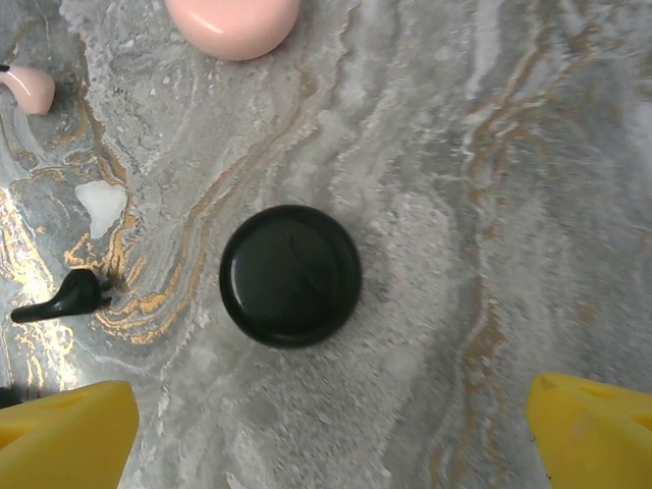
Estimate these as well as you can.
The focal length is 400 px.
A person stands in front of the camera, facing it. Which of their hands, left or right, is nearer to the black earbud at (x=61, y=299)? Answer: right
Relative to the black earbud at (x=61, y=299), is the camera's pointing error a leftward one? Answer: no
